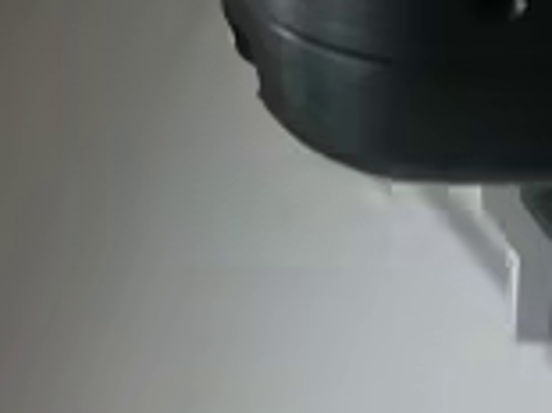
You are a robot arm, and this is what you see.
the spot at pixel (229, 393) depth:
49.4 cm.
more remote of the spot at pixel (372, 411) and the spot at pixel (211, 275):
The spot at pixel (211, 275).
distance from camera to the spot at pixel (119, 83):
64.0 cm.
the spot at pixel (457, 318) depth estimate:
43.2 cm.
